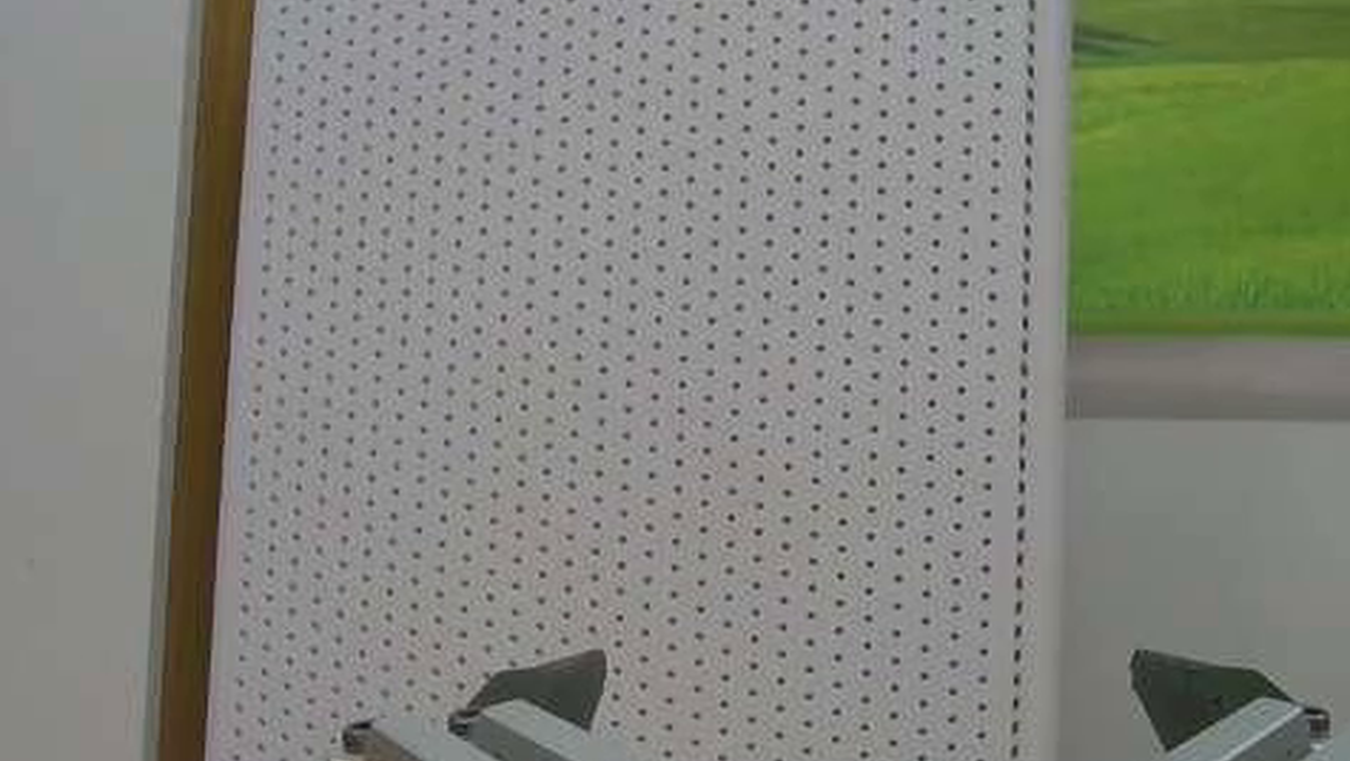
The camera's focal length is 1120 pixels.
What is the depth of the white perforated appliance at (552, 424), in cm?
72.4
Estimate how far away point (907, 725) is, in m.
0.654
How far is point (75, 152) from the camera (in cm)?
79.7
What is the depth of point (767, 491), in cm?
67.5
